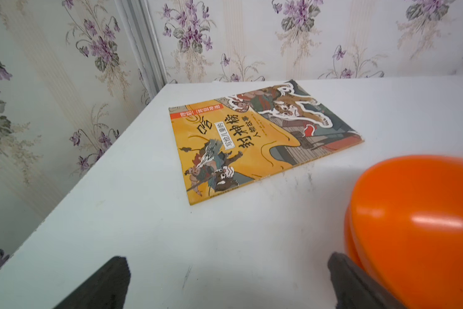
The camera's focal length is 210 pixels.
the top orange bowl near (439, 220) horizontal offset from tool tip - 14.8 centimetres to the right
fingertip plane to the top orange bowl - 4.7 centimetres
